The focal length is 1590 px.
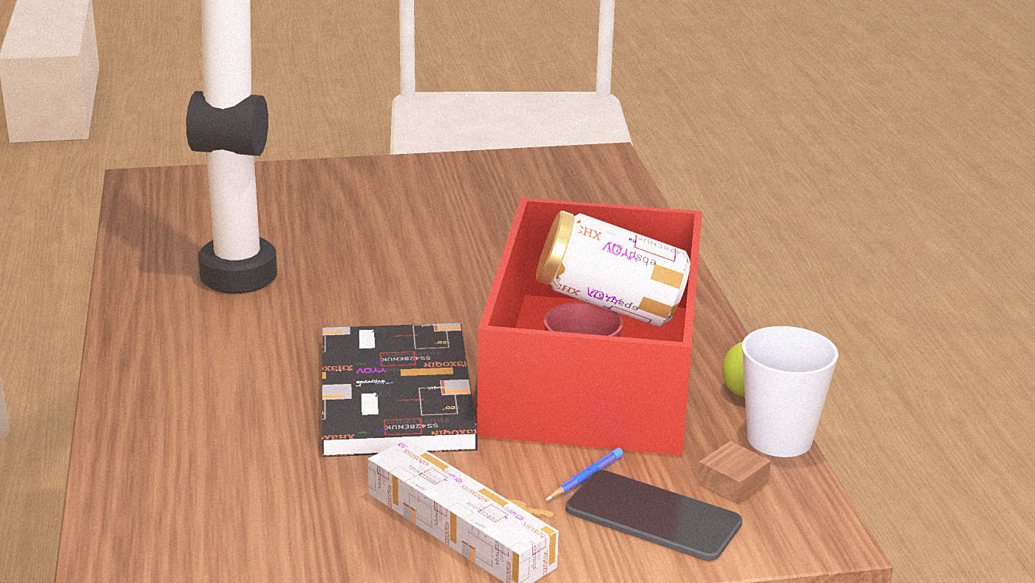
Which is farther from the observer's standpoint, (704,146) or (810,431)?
(704,146)

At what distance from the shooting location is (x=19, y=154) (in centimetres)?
393.0

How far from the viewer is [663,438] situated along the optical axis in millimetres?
1518

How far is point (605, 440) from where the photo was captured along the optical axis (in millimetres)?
1529

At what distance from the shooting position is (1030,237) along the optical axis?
11.878ft

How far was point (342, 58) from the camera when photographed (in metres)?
4.583

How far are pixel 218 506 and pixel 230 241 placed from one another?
1.407 feet

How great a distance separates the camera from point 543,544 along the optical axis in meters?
1.339

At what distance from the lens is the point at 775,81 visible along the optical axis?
4.490 meters

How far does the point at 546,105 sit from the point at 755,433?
1597 millimetres

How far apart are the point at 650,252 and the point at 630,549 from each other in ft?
1.054

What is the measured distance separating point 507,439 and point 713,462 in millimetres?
205

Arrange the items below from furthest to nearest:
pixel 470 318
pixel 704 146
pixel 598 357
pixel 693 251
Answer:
pixel 704 146 > pixel 470 318 > pixel 693 251 > pixel 598 357

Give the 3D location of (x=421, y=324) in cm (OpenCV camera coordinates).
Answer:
(-10.3, 3.5, 170.0)

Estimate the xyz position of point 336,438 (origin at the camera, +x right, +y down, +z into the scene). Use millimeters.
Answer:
(-172, 139, 1503)

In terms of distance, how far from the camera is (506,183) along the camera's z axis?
81.84 inches
